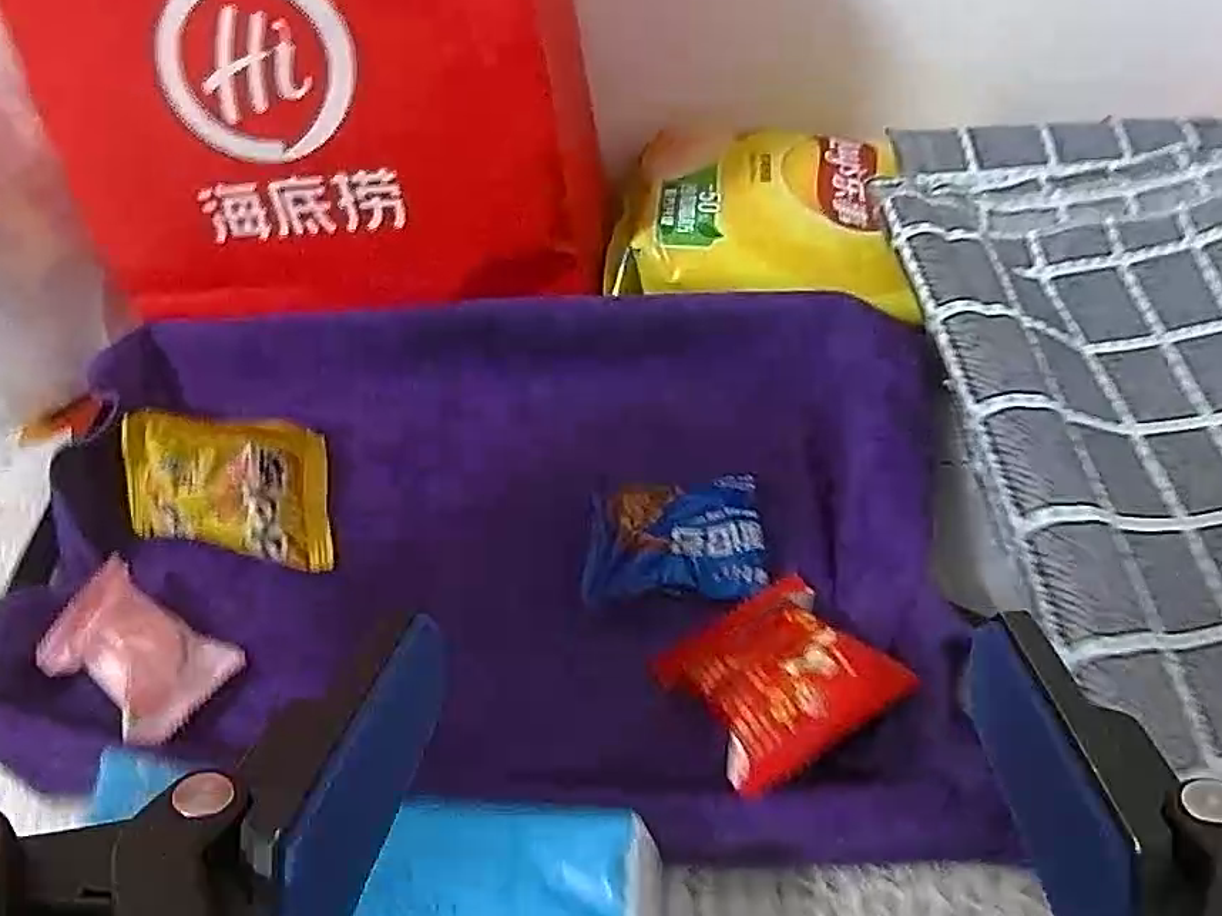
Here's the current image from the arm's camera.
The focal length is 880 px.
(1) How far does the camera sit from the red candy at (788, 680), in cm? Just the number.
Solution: 22.7
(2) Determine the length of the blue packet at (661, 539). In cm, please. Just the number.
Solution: 5.8
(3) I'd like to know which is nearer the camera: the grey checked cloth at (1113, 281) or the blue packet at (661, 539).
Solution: blue packet
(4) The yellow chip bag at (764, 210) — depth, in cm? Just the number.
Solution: 37.1
